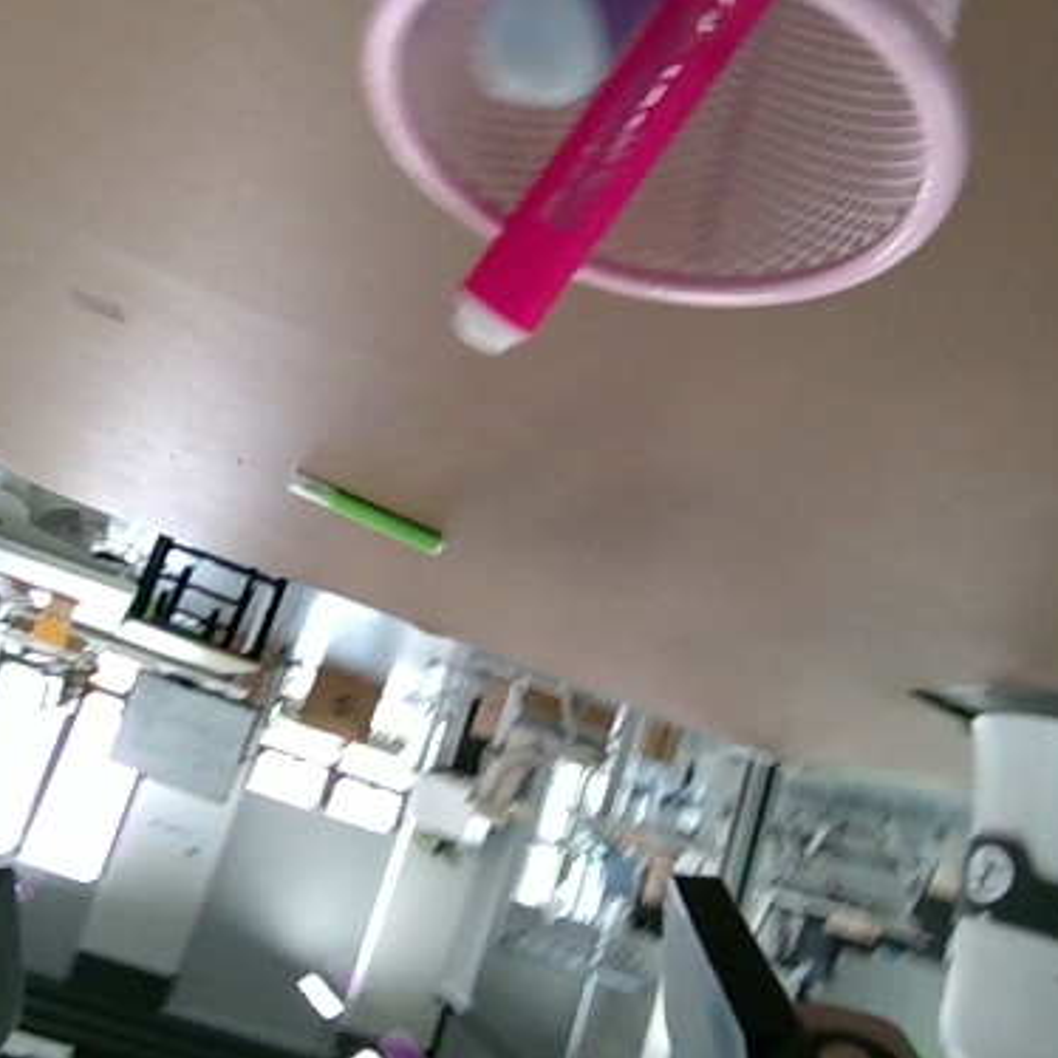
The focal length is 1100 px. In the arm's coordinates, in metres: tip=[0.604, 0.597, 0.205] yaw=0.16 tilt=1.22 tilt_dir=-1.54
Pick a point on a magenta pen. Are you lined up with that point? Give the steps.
Magenta pen: pixel (632, 131)
Where the gripper would land, going straight down: (542, 281)
Gap right in the picture: about 0.008 m
Gap up in the picture: about 0.017 m
Picture right, in the arm's axes = (cos(yaw), sin(yaw)) = (cos(0.16), sin(0.16)) = (0.987, 0.159)
Picture up, in the arm's axes = (-sin(yaw), cos(yaw)) = (-0.159, 0.987)
Move = gap right * picture right + gap up * picture up = 0.008 * (0.987, 0.159) + 0.017 * (-0.159, 0.987) = (0.005, 0.018) m
Target = tip + move = (0.604, 0.597) + (0.005, 0.018) = (0.609, 0.615) m
Length of the move = sqrt(0.005^2 + 0.018^2) = 0.019 m
Lined up (within 0.02 m)? 0.019 < 0.02, so yes
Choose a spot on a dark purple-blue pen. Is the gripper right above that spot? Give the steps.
Dark purple-blue pen: pixel (547, 29)
Where the gripper would land, going straight down: (542, 281)
Gap right in the picture: about -0.008 m
Gap up in the picture: about 0.037 m
Picture right, in the arm's axes = (cos(yaw), sin(yaw)) = (cos(0.16), sin(0.16)) = (0.987, 0.159)
Picture up, in the arm's axes = (-sin(yaw), cos(yaw)) = (-0.159, 0.987)
Move = gap right * picture right + gap up * picture up = -0.008 * (0.987, 0.159) + 0.037 * (-0.159, 0.987) = (-0.014, 0.035) m
Target = tip + move = (0.604, 0.597) + (-0.014, 0.035) = (0.590, 0.632) m
Length of the move = sqrt((-0.014)^2 + 0.035^2) = 0.038 m
Lined up (within 0.02 m)? 0.038 >= 0.02, so no
